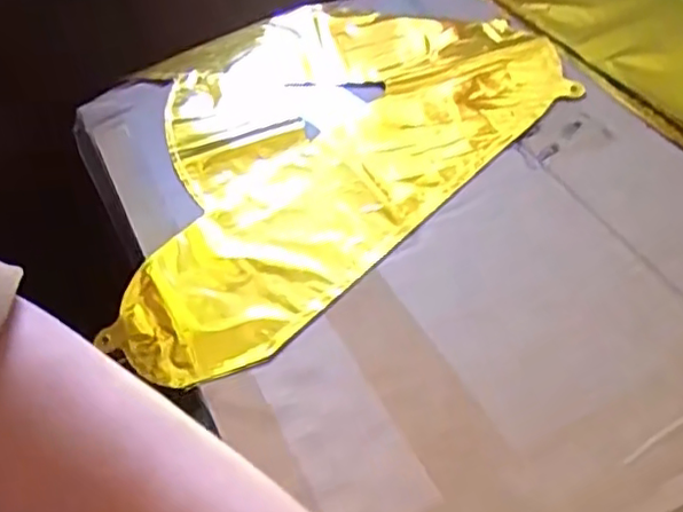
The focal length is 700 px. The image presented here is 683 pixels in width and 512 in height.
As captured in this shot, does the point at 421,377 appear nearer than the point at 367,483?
No

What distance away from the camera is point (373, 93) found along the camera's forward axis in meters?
0.524

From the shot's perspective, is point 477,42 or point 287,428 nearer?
point 287,428

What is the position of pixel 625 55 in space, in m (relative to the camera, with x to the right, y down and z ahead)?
(0.211, -0.150, 0.532)

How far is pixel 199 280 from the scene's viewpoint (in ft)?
1.365

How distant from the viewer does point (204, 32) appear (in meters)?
0.590

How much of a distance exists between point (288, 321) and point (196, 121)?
20.3 cm

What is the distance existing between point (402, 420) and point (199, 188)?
8.14 inches

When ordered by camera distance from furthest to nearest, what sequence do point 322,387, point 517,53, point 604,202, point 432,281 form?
point 517,53
point 604,202
point 432,281
point 322,387

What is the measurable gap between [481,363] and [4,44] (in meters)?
0.471

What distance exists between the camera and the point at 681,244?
41.0 cm

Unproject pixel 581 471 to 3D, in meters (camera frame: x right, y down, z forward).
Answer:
(0.109, 0.098, 0.319)

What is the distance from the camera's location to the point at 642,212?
43.0cm

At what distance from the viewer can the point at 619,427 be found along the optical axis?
0.333 metres

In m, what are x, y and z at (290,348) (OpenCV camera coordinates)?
(-0.028, 0.050, 0.375)

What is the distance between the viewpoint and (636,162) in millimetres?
457

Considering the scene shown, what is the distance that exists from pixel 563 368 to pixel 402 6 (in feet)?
1.208

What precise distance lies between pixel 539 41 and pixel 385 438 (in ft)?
1.151

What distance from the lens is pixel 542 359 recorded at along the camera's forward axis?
0.359m

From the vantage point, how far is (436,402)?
1.147 ft

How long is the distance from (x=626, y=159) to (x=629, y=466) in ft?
0.715

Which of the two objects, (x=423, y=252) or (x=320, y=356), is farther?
(x=423, y=252)

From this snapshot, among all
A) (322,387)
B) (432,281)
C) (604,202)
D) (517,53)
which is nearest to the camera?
(322,387)
